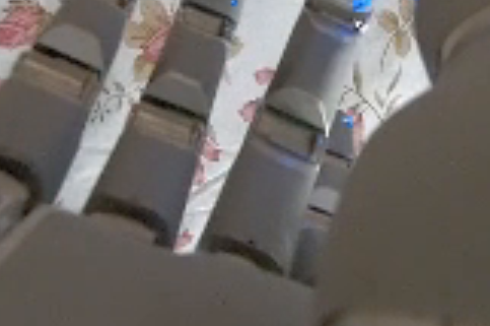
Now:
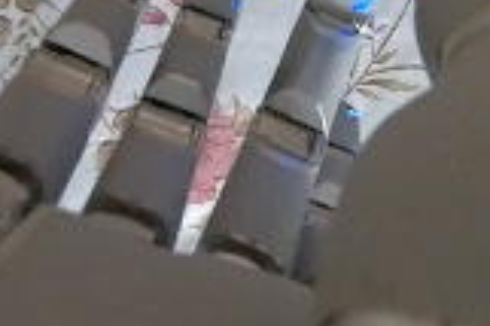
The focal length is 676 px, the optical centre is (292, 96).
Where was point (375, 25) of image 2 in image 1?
out of view
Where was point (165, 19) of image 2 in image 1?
out of view
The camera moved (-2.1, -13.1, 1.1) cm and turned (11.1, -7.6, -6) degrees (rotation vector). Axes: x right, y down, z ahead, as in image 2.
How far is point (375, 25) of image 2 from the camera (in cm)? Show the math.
Match in image 1: out of view, so can't triangulate
Depth by eye ~ 53.0 cm
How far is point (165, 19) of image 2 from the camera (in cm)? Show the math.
Match in image 1: out of view, so can't triangulate
Depth by eye ~ 51.0 cm
